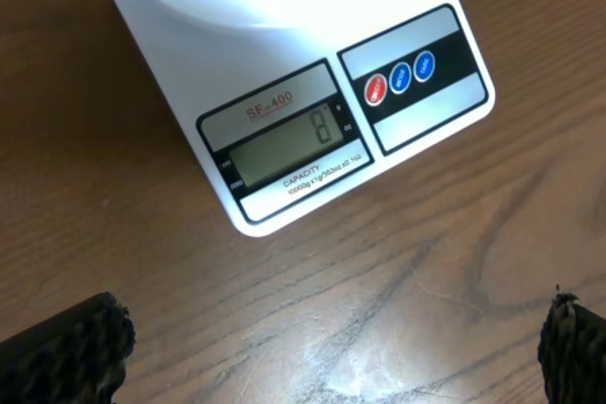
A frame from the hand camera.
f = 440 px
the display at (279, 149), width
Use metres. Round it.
0.02 metres
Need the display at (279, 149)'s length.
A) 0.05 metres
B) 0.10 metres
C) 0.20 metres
A
